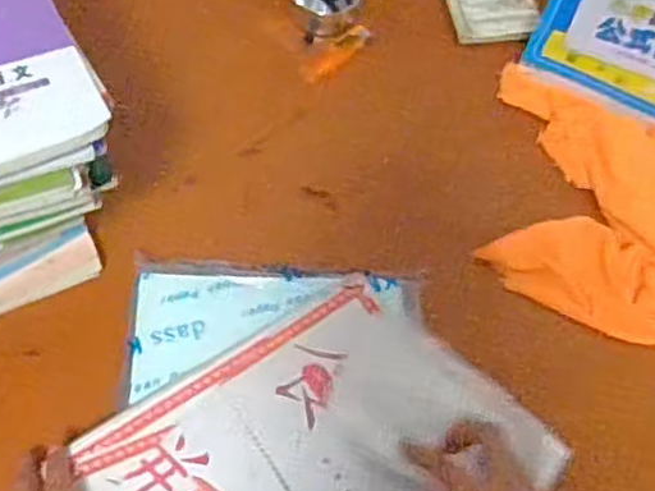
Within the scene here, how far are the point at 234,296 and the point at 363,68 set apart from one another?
0.920ft

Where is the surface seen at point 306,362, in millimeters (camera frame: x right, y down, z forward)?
(-17, 88, 613)

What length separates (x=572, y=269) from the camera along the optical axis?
69.4 cm

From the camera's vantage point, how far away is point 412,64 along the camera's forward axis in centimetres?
78.4

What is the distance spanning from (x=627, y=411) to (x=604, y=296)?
0.09 meters

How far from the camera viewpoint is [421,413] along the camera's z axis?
59.8 cm

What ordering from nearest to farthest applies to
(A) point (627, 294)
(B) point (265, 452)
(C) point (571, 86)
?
(B) point (265, 452), (A) point (627, 294), (C) point (571, 86)

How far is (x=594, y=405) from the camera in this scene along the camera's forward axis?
678 millimetres

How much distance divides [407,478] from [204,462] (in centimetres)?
14.5

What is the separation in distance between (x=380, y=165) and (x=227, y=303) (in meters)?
0.21

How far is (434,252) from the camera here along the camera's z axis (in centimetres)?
72.7

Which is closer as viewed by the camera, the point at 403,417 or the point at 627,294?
the point at 403,417

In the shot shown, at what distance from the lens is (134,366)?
60.7 centimetres

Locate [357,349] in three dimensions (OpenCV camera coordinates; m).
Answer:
(0.022, 0.079, 0.617)

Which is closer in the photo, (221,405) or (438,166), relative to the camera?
(221,405)

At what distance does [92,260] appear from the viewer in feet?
2.12

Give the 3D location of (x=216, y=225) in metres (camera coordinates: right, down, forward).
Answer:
(-0.099, -0.018, 0.706)

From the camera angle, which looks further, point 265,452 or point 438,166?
point 438,166

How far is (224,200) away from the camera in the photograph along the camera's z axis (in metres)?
0.72

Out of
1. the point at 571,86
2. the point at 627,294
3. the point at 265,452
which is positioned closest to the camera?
the point at 265,452

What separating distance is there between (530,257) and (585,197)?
82mm

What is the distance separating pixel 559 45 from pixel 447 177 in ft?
0.52

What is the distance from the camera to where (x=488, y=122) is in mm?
764
